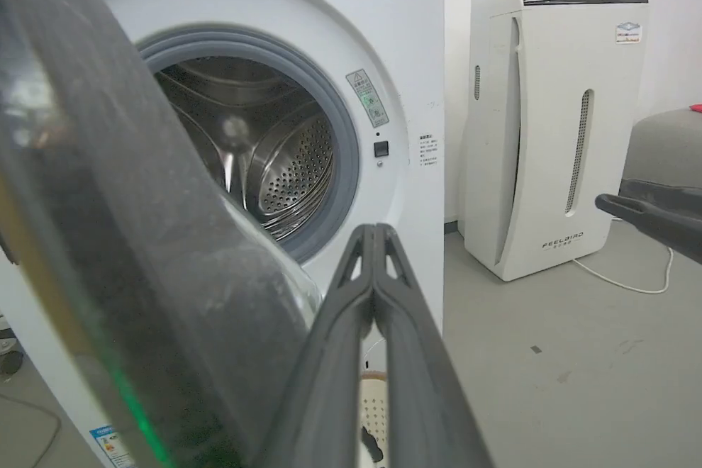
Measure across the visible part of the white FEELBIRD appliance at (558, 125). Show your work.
True size ≈ 40.8 cm
Endpoints: (467, 120), (630, 130)
Size in pixels = √((630 - 467)² + (130 - 120)²) = 163 px
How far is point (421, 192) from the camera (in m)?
0.54
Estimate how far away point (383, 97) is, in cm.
47.7
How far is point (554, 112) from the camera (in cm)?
76.1
